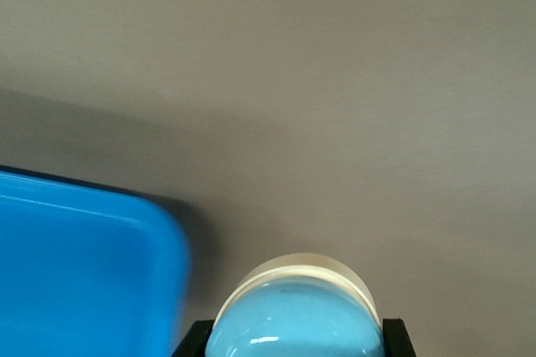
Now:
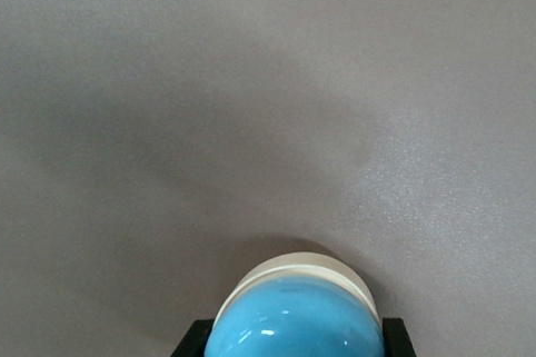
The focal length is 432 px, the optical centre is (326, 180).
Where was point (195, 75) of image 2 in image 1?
[511, 125]
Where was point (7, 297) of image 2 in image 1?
[451, 276]
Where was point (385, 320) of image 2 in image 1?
on the gripper
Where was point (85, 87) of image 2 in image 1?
[459, 153]
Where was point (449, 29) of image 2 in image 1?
out of view
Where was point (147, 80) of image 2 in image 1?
[489, 138]
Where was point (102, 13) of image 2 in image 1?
[457, 112]
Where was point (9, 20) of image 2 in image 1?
[412, 134]
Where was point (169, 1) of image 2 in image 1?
[488, 92]
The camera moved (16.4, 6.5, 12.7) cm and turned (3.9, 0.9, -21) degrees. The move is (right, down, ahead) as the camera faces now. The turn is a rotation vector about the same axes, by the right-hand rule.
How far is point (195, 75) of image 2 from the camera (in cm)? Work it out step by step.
Same point in image 1: (511, 125)
Lens distortion: small
Corrected for the turn = (511, 125) rotated by (-3.9, -0.9, 21) degrees = (505, 222)
Shift in x = 505 - 195 = 310 px
Pixels from centre = 505 - 326 = 179 px
Depth = (focal length × move right - pixels from centre × move ahead) / shift = (432 × 16.4 - 179 × 12.7) / 310 = (7084.8 - 2273.3) / 310 = 4811.5 / 310 = 15.5 cm
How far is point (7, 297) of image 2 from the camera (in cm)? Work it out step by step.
Same point in image 1: (451, 276)
Lens distortion: small
Corrected for the turn = (451, 276) rotated by (-3.9, -0.9, 21) degrees = (398, 345)
Shift in x = 398 - 7 = 391 px
Pixels from centre = 398 - 326 = 72 px
Depth = (focal length × move right - pixels from centre × move ahead) / shift = (432 × 16.4 - 72 × 12.7) / 391 = (7084.8 - 914.4) / 391 = 6170.4 / 391 = 15.8 cm
